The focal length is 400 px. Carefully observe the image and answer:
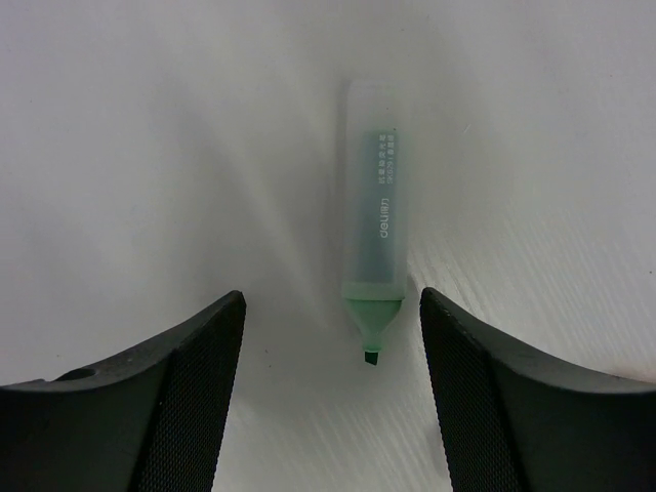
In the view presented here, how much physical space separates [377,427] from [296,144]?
0.112 m

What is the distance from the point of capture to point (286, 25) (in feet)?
0.470

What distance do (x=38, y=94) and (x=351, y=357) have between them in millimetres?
147

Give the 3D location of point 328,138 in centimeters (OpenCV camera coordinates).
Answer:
(-0.2, -4.0, 14.6)

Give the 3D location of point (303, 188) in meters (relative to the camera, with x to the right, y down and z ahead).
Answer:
(-0.011, -0.022, 0.147)

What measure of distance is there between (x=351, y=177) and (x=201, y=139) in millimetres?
56

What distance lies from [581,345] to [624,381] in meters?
0.099

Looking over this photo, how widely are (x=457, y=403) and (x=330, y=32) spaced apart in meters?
0.129

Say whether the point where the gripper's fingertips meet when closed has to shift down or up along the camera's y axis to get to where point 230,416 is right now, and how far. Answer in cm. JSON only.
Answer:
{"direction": "down", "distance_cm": 4.5}

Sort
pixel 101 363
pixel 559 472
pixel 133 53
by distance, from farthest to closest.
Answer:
pixel 133 53
pixel 101 363
pixel 559 472

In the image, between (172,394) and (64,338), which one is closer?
(172,394)

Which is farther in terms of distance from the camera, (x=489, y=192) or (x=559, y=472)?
(x=489, y=192)

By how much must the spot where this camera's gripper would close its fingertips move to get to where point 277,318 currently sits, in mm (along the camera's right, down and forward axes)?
(-19, 8, 0)

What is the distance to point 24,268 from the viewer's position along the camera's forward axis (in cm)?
14.4

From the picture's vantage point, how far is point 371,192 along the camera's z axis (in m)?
0.146

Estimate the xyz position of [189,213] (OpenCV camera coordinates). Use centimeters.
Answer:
(-5.3, -1.2, 14.6)

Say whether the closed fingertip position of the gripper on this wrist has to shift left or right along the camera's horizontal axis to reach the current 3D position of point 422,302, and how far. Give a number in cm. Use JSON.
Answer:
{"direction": "right", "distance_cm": 3.4}

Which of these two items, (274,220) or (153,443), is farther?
(274,220)

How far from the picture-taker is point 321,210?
0.486 feet

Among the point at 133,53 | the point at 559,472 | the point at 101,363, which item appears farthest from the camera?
the point at 133,53

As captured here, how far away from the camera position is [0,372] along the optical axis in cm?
14.6

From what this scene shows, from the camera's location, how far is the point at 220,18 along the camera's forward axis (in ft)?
0.466

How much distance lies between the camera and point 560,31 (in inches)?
5.84

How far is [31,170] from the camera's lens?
0.142 meters

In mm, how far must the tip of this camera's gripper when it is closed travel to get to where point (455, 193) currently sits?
61

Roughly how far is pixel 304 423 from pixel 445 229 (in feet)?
0.299

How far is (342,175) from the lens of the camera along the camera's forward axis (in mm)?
148
